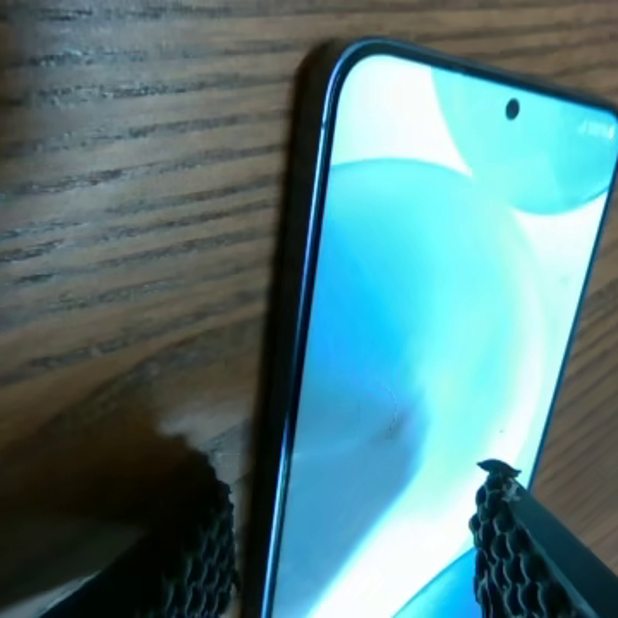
Prompt: Estimate the camera's range to the phone. [inches]
Response: 3.6

Prompt: Where is the phone left-right relative to the gripper fingers, and how far, in inches?
Response: right 0.8

Prompt: What's the vertical misalignment between the gripper heading and the phone, seen in the wrist cam, in inches?
Response: up 2.1

